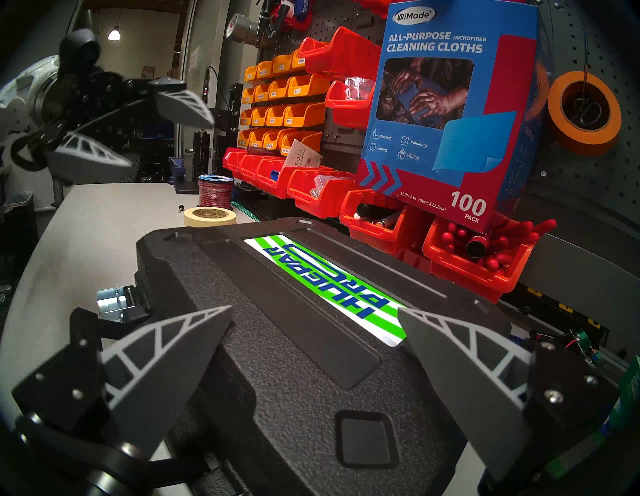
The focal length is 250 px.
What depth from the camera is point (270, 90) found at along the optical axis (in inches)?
26.77

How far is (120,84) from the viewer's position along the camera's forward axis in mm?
175

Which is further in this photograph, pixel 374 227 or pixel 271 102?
pixel 271 102

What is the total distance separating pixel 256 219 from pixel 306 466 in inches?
23.86

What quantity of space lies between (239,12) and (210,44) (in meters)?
0.27

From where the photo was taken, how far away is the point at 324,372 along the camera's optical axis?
3.79 inches

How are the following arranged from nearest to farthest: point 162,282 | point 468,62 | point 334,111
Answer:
1. point 162,282
2. point 468,62
3. point 334,111

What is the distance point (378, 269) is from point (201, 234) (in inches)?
5.91

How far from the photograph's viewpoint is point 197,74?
58.39 inches

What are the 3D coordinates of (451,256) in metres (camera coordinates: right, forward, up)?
(0.149, 0.257, -0.011)

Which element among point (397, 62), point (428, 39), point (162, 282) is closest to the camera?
point (162, 282)

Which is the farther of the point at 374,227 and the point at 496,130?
the point at 374,227

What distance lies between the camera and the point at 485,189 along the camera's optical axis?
221 mm

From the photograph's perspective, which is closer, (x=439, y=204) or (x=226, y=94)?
(x=439, y=204)

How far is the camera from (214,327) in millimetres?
96

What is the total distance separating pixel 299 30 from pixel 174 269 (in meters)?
0.86

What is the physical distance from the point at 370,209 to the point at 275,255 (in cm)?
20.3

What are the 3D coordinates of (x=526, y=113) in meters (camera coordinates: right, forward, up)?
(0.195, 0.183, 0.123)

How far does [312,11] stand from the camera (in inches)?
24.09

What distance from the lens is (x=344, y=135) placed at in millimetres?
588

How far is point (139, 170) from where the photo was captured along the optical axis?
5.020 ft

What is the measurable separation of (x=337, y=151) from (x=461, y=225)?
0.44 metres

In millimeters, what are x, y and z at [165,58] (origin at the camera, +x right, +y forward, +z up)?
(-2585, 3492, 3242)
